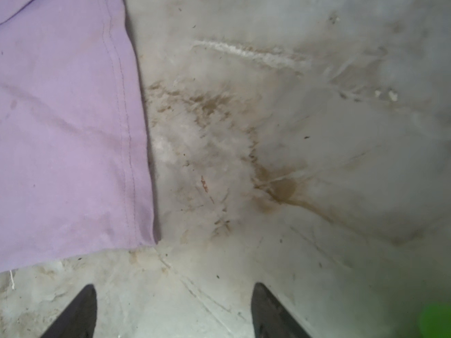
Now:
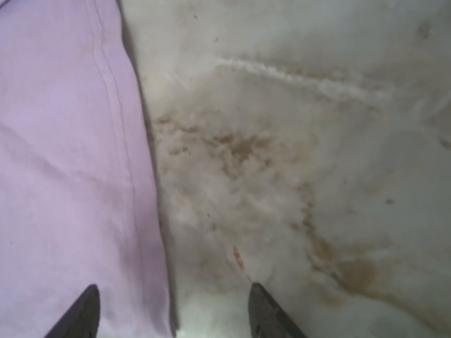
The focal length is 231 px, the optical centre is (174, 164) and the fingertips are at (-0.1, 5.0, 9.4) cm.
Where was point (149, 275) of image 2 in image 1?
[140, 200]
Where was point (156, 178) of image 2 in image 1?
[147, 130]
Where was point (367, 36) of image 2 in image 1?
[296, 22]
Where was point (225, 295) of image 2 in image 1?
[194, 211]
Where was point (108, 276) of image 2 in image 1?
[109, 203]
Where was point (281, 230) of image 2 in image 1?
[234, 162]
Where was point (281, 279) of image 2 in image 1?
[233, 196]
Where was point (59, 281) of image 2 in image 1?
[71, 211]
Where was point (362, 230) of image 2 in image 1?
[288, 158]
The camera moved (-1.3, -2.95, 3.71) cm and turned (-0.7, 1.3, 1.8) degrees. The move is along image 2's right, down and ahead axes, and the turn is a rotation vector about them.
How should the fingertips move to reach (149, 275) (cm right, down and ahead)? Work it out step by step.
Same point in image 1: (140, 200)
Lens distortion: small
With the camera's turn undone = (140, 200) rotated by (0.7, -1.3, -1.8) degrees = (136, 198)
Disparity in y = 198 - 275 = -77 px
Pixels from centre = 198 - 164 = 34 px
Depth = (focal length * move down - pixels from centre * move ahead) / disparity = (231 * (-2.95) - 34 * 3.71) / (-77) = (-681.45 - 126.14) / (-77) = -807.59 / (-77) = 10.5 cm
Right of the camera ≈ -1.1 cm
Down from the camera ≈ 4.7 cm
Offset = (right, down, depth) - fingertips = (-1.1, 4.7, 10.5) - (-0.1, 5.0, 9.4) = (-1.0, -0.3, 1.1) cm
Would closing now pinch that exact spot? maybe
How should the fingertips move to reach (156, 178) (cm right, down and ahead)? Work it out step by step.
Same point in image 1: (147, 130)
Lens distortion: small
With the camera's turn undone = (147, 130) rotated by (0.7, -1.3, -1.8) degrees = (141, 128)
Disparity in y = 128 - 178 = -50 px
Pixels from centre = 128 - 164 = -36 px
Depth = (focal length * move down - pixels from centre * move ahead) / disparity = (231 * (-2.95) - (-36) * 3.71) / (-50) = (-681.45 - (-133.56)) / (-50) = -547.89 / (-50) = 11.0 cm
Right of the camera = (x - centre x) * depth / focal length = (156 - 174) * 11.0 / 231 = -0.9 cm
Down from the camera = (y - centre y) * depth / focal length = (178 - 164) * 11.0 / 231 = 0.7 cm
Offset = (right, down, depth) - fingertips = (-0.9, 0.7, 11.0) - (-0.1, 5.0, 9.4) = (-0.8, -4.3, 1.6) cm
Would closing now pinch that exact spot? no
